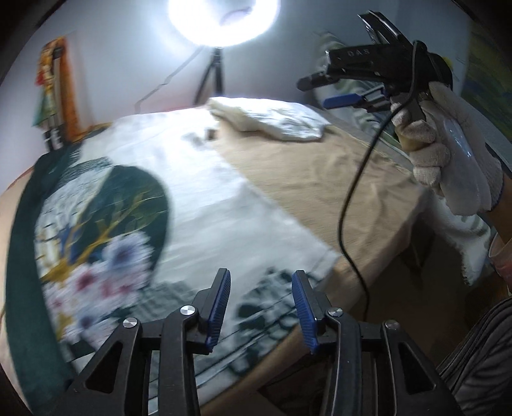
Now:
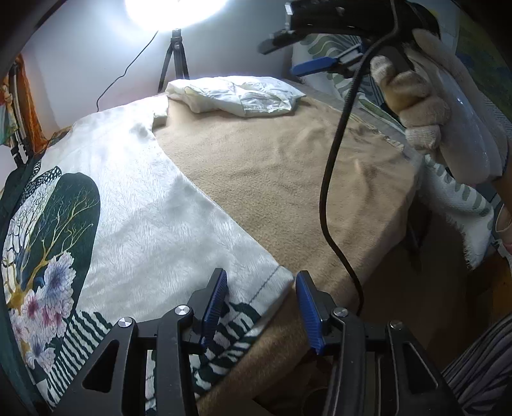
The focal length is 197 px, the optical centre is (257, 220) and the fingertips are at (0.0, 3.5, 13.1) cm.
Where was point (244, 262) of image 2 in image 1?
[304, 247]
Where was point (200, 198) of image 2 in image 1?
[264, 201]
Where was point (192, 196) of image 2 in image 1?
[257, 198]
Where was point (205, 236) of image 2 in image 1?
[273, 228]
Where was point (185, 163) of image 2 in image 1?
[245, 173]
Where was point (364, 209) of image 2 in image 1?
[379, 221]
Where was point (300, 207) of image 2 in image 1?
[335, 215]
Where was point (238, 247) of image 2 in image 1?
[300, 237]
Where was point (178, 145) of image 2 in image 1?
[234, 157]
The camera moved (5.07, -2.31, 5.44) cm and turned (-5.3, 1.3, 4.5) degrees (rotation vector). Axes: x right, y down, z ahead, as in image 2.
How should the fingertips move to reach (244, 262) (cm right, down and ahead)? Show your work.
Same point in image 1: (304, 247)
Lens distortion: small
Corrected for the turn = (304, 247) rotated by (5.3, -1.3, -4.5) degrees = (300, 225)
Shift in x = 300 − 244 = 56 px
Pixels from centre = 300 − 257 = 43 px
Depth = (focal length × move right − pixels from centre × move ahead) / shift = (197 × 5.07 − 43 × 5.44) / 56 = (998.79 − 233.92) / 56 = 764.87 / 56 = 13.7 cm
Right of the camera = (x − centre x) × depth / focal length = (244 − 257) × 13.7 / 197 = -0.9 cm
Down from the camera = (y − centre y) × depth / focal length = (262 − 220) × 13.7 / 197 = 2.9 cm
From the fingertips = (right, down, depth) − fingertips = (-0.9, 2.9, 13.7) − (0.0, 3.5, 13.1) = (-0.9, -0.6, 0.6) cm
Between the fingers? maybe
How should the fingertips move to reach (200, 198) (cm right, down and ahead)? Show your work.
Same point in image 1: (264, 201)
Lens distortion: small
Corrected for the turn = (264, 201) rotated by (5.3, -1.3, -4.5) degrees = (257, 182)
Shift in x = 257 − 200 = 57 px
Pixels from centre = 257 − 257 = 0 px
Depth = (focal length × move right − pixels from centre × move ahead) / shift = (197 × 5.07 − 0 × 5.44) / 57 = (998.79 − 0) / 57 = 998.79 / 57 = 17.5 cm
Right of the camera ≈ -5.3 cm
Down from the camera ≈ -2.0 cm
From the fingertips = (right, down, depth) − fingertips = (-5.3, -2.0, 17.5) − (0.0, 3.5, 13.1) = (-5.3, -5.5, 4.4) cm
Between the fingers? no
